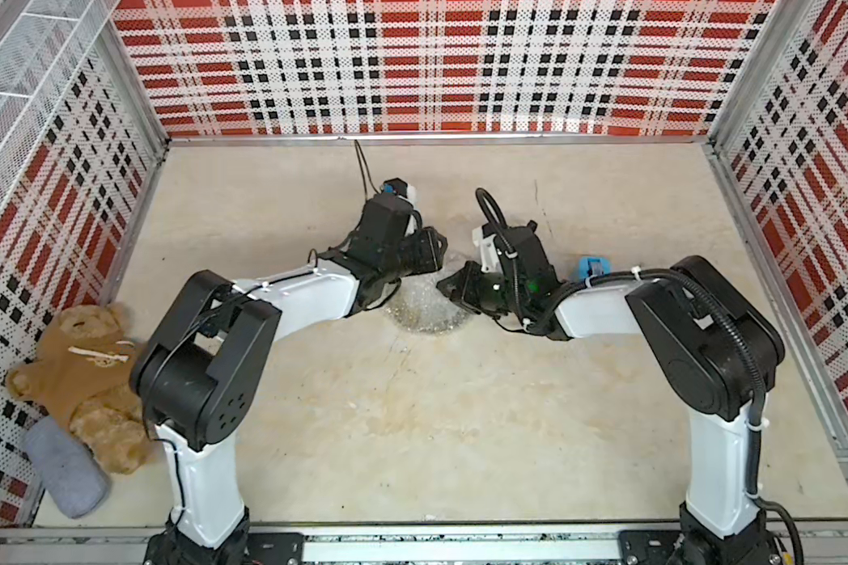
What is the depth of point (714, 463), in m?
0.601
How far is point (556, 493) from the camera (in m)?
0.815
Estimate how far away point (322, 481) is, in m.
0.821
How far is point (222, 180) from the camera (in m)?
1.154
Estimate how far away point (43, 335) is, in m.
0.873
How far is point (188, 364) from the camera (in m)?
0.512
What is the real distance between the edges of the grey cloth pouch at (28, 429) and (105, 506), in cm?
16.2
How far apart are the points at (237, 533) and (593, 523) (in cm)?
45.6
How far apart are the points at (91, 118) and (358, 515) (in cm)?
78.9
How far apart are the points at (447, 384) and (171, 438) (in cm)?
46.7
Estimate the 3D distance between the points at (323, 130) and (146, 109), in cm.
35.4
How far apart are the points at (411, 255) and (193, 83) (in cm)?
62.1
